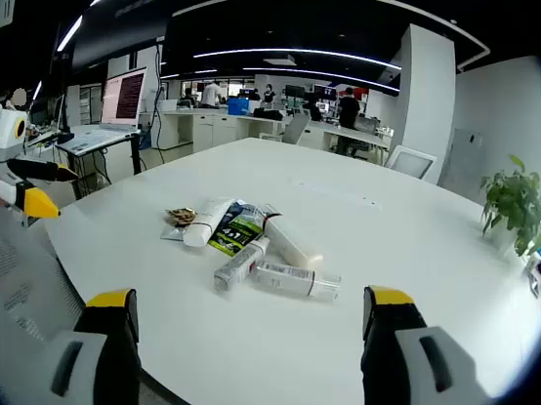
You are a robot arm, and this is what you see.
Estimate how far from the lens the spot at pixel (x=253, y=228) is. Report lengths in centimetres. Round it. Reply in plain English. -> The camera sees the spot at pixel (x=253, y=228) at a depth of 39 centimetres.
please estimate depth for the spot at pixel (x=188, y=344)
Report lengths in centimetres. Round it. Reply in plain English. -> Seen from the camera, the spot at pixel (x=188, y=344) lies at a depth of 18 centimetres.
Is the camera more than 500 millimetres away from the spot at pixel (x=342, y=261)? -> No
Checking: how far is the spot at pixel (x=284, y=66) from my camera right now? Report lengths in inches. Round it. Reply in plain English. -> In this image, the depth of the spot at pixel (x=284, y=66) is roughly 207 inches.
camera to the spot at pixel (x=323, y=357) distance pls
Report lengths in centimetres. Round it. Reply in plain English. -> The spot at pixel (x=323, y=357) lies at roughly 18 centimetres from the camera.
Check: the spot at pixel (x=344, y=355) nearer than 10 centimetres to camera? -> No
